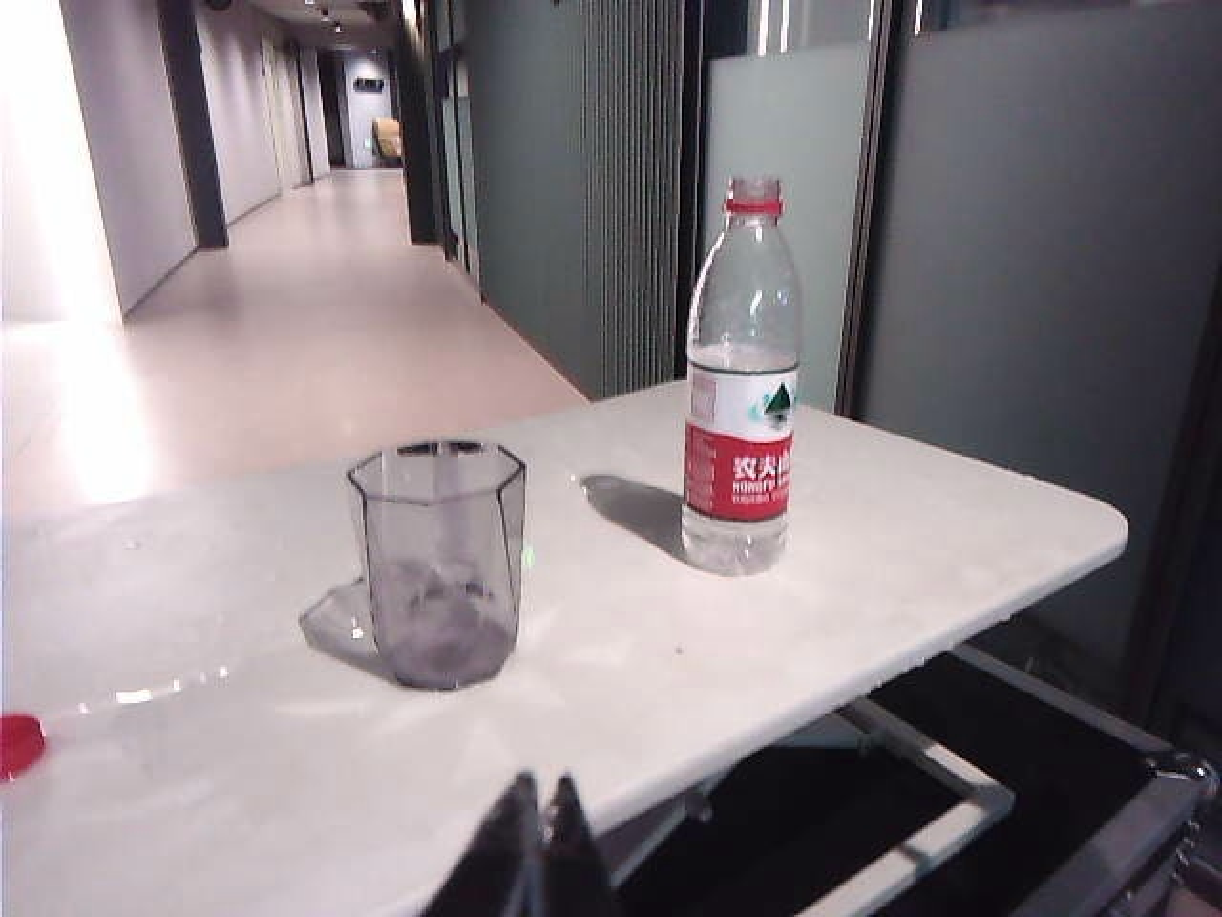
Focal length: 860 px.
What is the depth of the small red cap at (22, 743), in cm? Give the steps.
Physical span ≈ 2.6 cm
Opposite edges: (22, 713), (22, 772)
Span in pixels = 772 − 713 = 59 px
Distance from the camera = focal length × physical span ÷ span in pixels = 860 × 2.6 ÷ 59 = 37.9 cm
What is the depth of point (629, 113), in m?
2.57
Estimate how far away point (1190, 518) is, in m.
1.20
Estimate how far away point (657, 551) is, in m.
0.55
